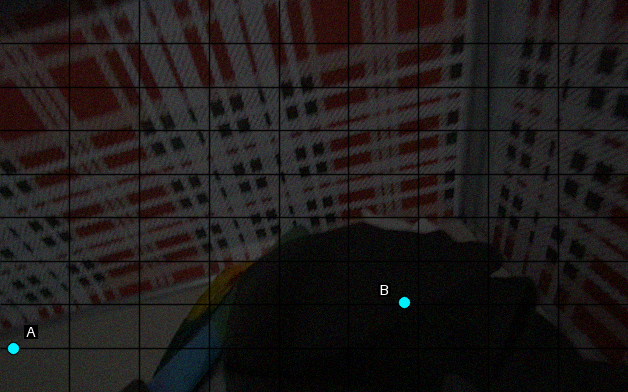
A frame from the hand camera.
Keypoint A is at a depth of 51.8 centimetres.
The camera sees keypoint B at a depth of 23.5 centimetres.
